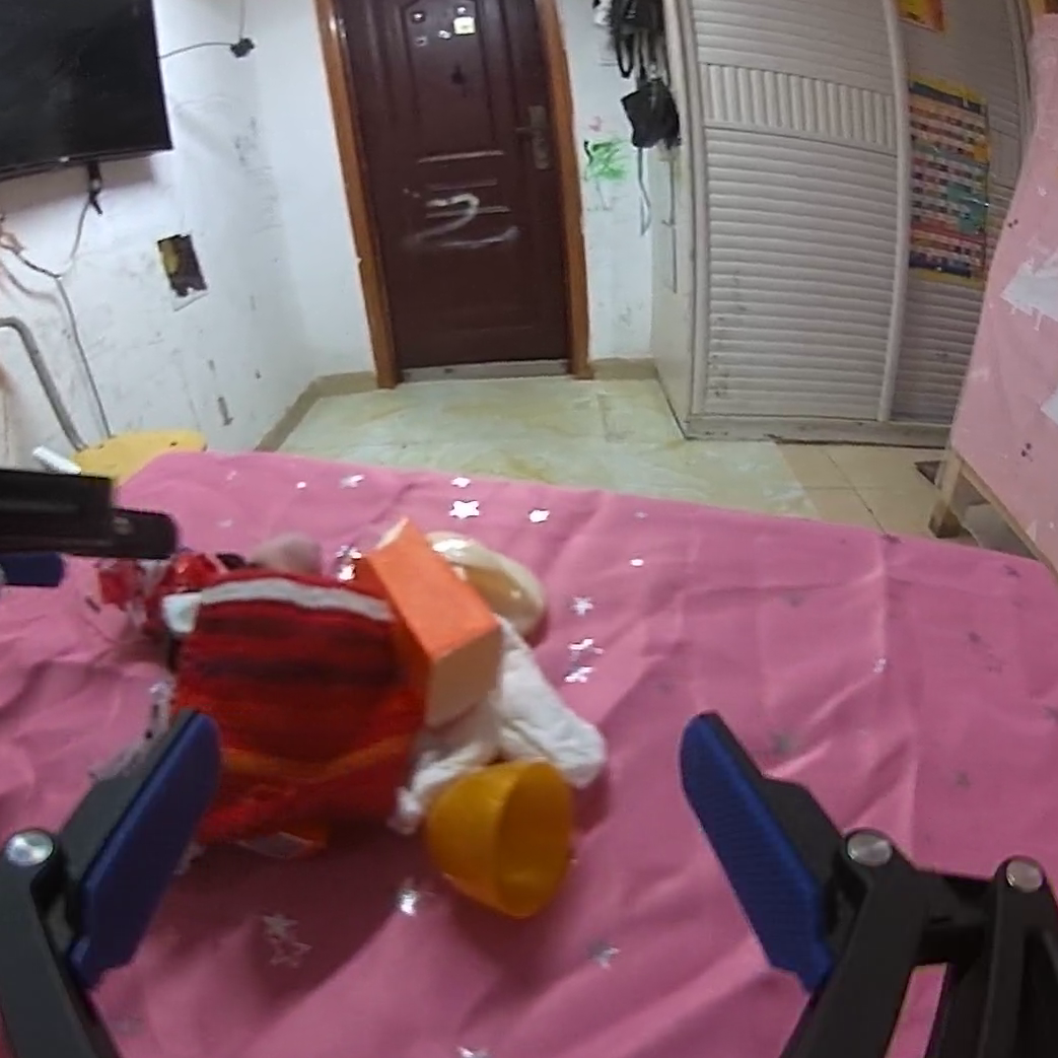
How wide should I open the fingers to get around the orange box? (Unit: inches)
Answer:
1.1
